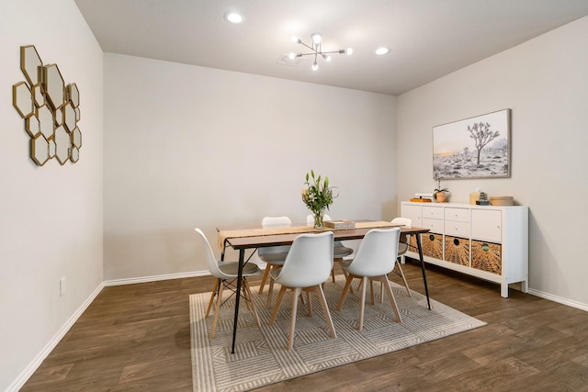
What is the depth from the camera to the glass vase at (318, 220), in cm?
278.9
